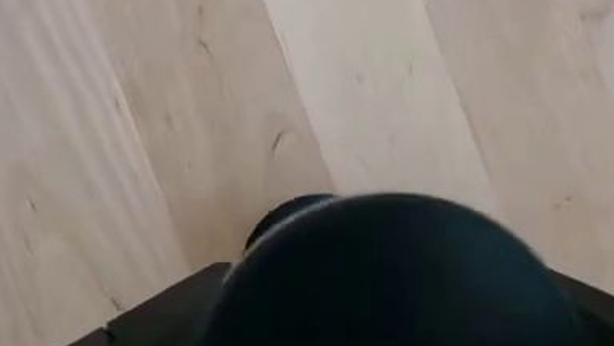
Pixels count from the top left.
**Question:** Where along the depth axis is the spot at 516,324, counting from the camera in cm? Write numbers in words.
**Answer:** Seven centimetres.

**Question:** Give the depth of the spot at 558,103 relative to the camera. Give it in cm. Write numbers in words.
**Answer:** Sixteen centimetres.

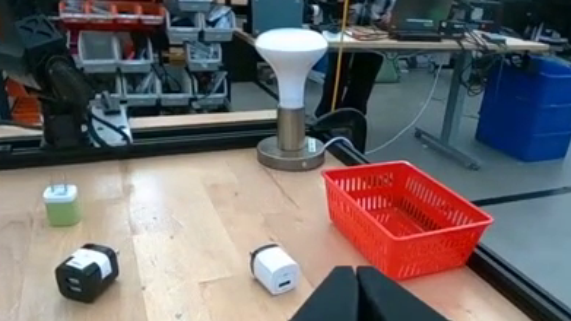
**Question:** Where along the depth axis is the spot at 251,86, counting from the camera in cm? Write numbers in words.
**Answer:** Three hundred eighty-five centimetres.

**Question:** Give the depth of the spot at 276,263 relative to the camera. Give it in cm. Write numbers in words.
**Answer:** Forty centimetres.

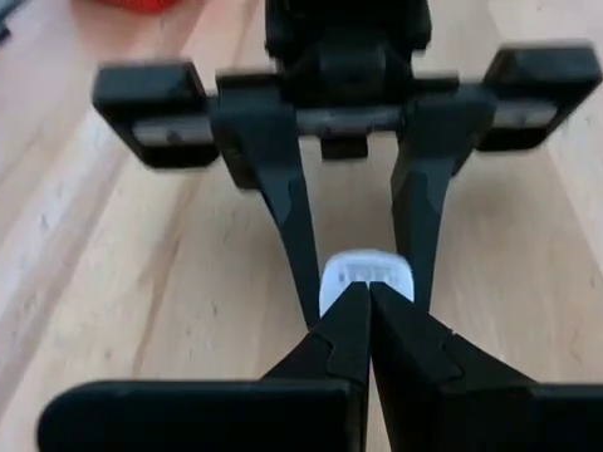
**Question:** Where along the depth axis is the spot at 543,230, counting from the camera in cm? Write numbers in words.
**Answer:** Eighteen centimetres.

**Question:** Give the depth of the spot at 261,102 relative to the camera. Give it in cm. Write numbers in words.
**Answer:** Fifteen centimetres.

